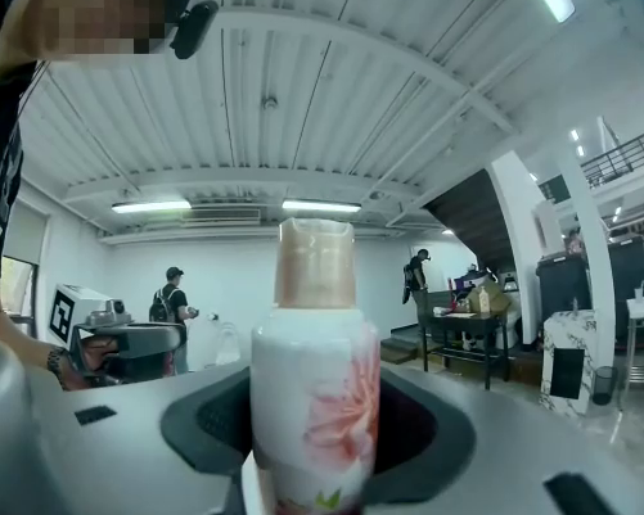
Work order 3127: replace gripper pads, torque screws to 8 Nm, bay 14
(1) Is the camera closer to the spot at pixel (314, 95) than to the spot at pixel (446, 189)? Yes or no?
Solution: Yes.
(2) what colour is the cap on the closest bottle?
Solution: The cap is a pinkish beige.
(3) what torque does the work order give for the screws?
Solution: The screws should be torqued to 8 Nm.
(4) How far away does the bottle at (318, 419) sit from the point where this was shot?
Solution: The distance from the camera to the bottle at (318, 419) is 5 centimetres.
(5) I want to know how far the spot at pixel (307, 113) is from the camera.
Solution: From where the picture was taken, the spot at pixel (307, 113) is about 152 centimetres away.
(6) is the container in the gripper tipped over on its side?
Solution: No, it's upright.
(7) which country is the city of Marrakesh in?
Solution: Marrakesh is in Morocco.
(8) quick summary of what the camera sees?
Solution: A white bottle with a pink flower print sits between dark gripper jaws in a large white room, with people, a table and other equipment in the background.
